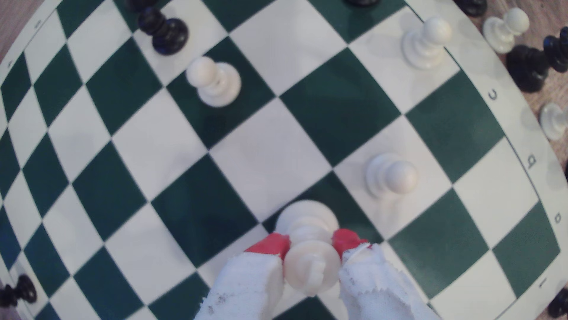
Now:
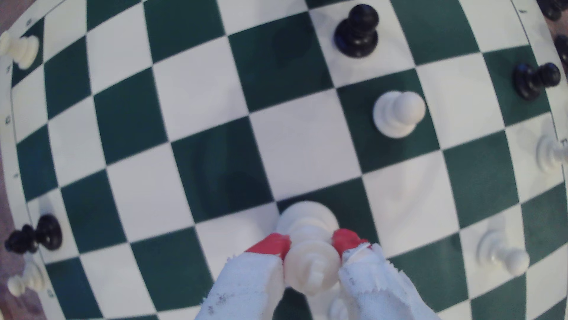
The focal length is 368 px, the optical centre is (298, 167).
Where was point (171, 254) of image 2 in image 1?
[98, 275]
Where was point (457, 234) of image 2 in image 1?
[330, 174]
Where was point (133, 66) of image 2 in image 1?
[37, 137]
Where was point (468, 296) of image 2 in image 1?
[381, 238]
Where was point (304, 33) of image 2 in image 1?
[132, 56]
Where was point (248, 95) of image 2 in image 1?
[106, 124]
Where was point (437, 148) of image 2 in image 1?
[271, 97]
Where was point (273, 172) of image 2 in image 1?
[139, 178]
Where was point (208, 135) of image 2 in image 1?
[91, 168]
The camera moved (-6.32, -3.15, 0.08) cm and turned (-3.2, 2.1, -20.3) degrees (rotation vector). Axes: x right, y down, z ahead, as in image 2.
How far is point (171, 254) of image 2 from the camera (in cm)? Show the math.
Match in image 1: (98, 275)
Lens distortion: too large to triangulate
Depth: about 15.0 cm
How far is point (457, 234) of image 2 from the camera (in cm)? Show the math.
Match in image 1: (330, 174)
Lens distortion: too large to triangulate
Depth: about 14.6 cm
